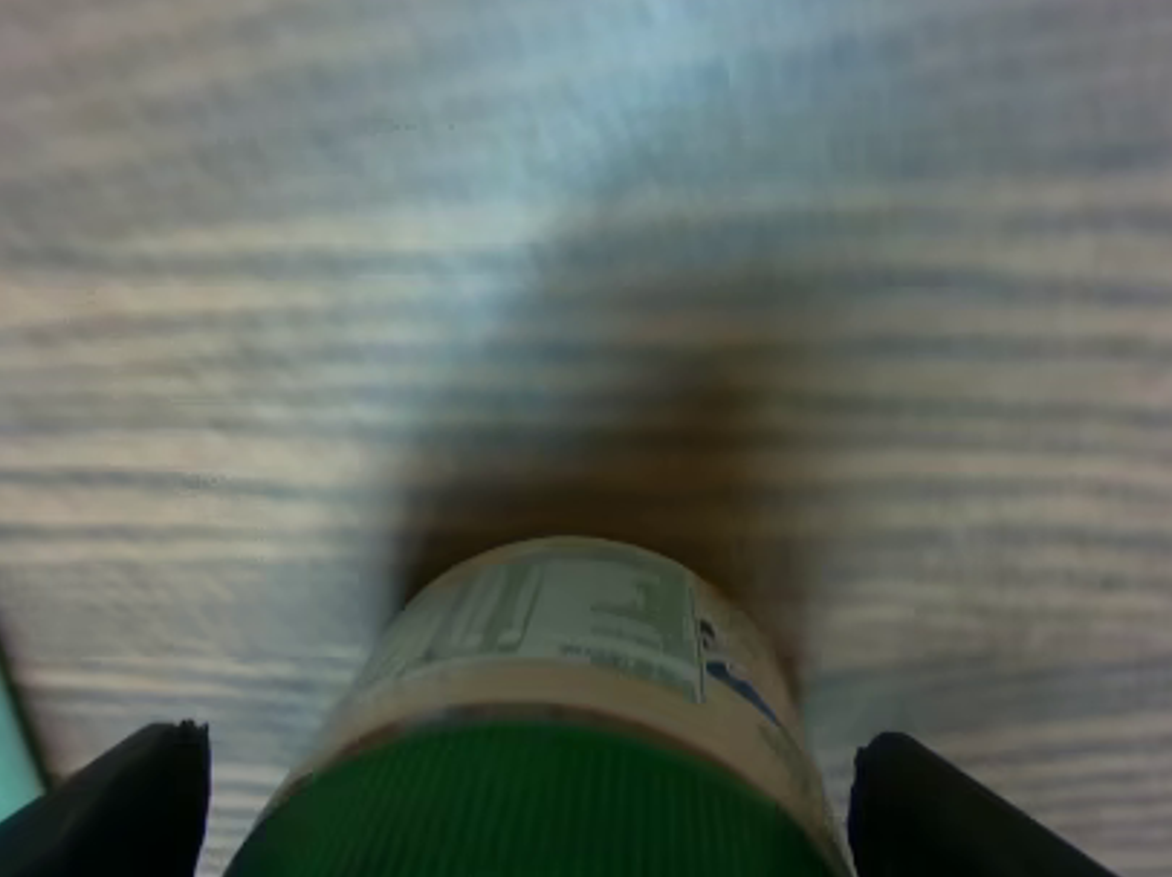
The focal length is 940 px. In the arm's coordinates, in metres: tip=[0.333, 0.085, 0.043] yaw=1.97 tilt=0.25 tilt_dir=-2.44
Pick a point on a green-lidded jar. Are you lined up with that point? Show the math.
Green-lidded jar: pixel (554, 800)
Going straight down, the gripper lands at: (562, 596)
Gap right in the picture ≈ 0.004 m
Gap up in the picture ≈ 0.009 m (measured parallel to the ground, though from here the point appears below the landing spot)
Picture right, in the arm's axes = (cos(yaw), sin(yaw)) = (cos(1.97), sin(1.97)) = (-0.389, 0.921)
Picture up, in the arm's axes = (-sin(yaw), cos(yaw)) = (-0.921, -0.389)
Move = gap right × picture right + gap up × picture up = 0.004 × (-0.389, 0.921) + 0.009 × (-0.921, -0.389) = (-0.010, 0.000) m
Goal = tip + move = (0.333, 0.085) + (-0.010, 0.000) = (0.323, 0.085) m
Distance to move = √((-0.010)² + 0.000²) = 0.010 m
Lined up (within 0.02 m)? 0.010 < 0.02, so yes
